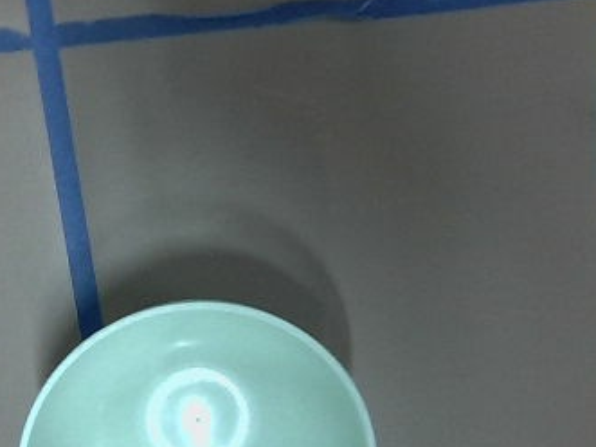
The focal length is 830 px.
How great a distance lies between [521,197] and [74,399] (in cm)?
20.8

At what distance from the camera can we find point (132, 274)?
352mm

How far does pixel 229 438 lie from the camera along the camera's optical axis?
357mm

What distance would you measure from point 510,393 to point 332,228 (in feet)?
0.38

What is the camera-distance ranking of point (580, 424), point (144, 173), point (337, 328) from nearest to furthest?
point (144, 173)
point (337, 328)
point (580, 424)

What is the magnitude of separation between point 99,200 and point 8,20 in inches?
3.15

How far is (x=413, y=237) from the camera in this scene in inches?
14.50

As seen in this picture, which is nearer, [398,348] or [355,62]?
[355,62]

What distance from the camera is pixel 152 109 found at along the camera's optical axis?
0.34 meters

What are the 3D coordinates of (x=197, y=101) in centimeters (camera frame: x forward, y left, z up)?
(34.5, 4.2, 5.0)

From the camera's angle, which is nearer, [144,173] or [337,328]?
[144,173]

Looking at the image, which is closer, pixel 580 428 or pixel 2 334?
pixel 2 334

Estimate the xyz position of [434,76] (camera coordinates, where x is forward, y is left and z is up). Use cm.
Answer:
(35.9, -5.8, 6.3)

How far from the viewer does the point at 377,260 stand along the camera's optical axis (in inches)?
14.48

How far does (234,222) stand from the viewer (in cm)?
35.5

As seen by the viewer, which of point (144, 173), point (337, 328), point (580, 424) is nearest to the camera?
point (144, 173)

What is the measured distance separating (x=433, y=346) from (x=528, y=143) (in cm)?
10.0

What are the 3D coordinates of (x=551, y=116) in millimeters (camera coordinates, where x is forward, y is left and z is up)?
(369, -111, 47)

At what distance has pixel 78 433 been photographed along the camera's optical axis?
1.083 ft

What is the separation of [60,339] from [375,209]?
14.6cm

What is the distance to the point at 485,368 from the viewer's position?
0.38m

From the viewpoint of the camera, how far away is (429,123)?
1.186ft

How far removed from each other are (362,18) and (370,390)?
16.3 cm
